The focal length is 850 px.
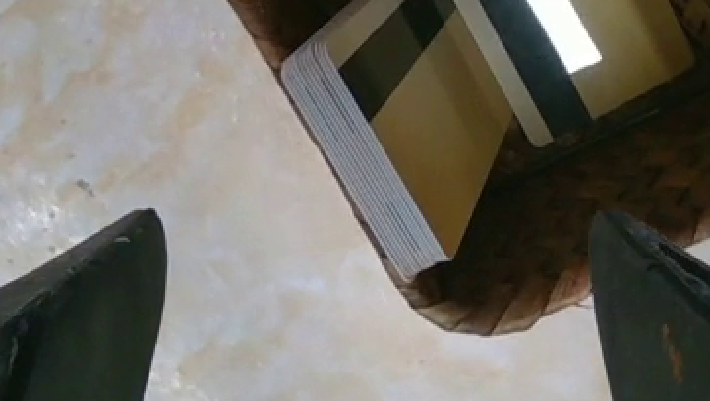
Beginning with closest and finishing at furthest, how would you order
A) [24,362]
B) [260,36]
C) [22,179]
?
1. [24,362]
2. [260,36]
3. [22,179]

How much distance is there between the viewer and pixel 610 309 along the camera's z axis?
134 millimetres

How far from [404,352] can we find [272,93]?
9.7 cm

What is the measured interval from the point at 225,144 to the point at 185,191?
0.021 m

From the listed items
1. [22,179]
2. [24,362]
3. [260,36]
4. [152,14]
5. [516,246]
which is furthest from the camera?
[22,179]

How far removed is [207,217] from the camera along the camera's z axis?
275mm

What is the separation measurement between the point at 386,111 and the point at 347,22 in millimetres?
21

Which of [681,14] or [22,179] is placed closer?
[681,14]

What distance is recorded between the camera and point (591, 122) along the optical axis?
24.9 centimetres

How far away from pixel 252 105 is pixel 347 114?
0.095 metres

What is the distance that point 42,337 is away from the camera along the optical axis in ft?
0.321

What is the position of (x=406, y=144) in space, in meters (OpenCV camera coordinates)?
(0.011, -0.012, 0.182)

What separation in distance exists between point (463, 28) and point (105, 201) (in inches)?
4.98

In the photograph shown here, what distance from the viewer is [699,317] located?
0.318 ft

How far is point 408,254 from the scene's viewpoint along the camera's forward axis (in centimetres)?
18.1

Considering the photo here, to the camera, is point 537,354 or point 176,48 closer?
point 176,48

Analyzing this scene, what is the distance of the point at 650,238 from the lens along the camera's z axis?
0.125 m

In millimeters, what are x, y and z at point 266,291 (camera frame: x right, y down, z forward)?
(-28, 29, 284)

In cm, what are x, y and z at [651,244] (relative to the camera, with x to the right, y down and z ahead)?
(4.3, 0.6, 12.2)

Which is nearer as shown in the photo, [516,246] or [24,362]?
[24,362]

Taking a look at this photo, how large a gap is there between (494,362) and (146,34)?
0.154 m

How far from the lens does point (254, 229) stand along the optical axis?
0.905 feet

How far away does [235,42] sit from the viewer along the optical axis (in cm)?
25.3
